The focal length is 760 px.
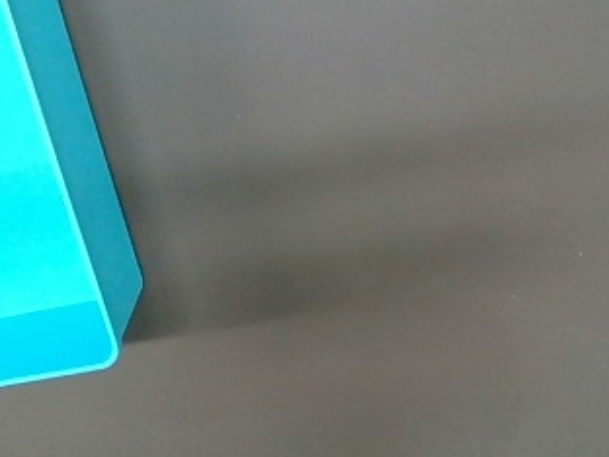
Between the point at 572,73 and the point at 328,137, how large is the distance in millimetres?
173

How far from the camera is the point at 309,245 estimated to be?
55.9cm

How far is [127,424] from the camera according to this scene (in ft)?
2.022

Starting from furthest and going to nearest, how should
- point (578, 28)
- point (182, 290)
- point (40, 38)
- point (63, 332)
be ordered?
point (182, 290) > point (63, 332) > point (578, 28) > point (40, 38)

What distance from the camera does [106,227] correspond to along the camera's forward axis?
1.679 feet

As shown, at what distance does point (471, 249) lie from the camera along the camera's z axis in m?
0.554

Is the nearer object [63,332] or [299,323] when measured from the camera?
[63,332]

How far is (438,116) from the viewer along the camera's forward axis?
52.2 centimetres

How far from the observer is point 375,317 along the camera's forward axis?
57.5 cm

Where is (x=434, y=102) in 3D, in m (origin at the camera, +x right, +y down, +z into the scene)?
(0.090, -0.087, 0.519)

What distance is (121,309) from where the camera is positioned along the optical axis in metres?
0.511

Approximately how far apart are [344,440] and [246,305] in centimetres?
14.0

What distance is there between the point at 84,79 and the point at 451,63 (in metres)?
0.253

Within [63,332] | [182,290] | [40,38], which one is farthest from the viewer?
[182,290]

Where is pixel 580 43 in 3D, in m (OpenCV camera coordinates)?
(0.187, -0.125, 0.501)

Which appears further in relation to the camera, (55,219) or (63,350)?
(55,219)

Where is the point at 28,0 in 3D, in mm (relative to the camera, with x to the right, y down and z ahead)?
(-164, -136, 451)

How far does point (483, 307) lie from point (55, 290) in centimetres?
32.3

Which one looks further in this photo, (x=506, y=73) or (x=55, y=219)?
(x=55, y=219)

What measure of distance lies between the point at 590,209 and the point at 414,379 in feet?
0.609

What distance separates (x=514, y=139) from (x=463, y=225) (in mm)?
72

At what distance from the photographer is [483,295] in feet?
1.856

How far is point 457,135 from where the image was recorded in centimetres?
52.7
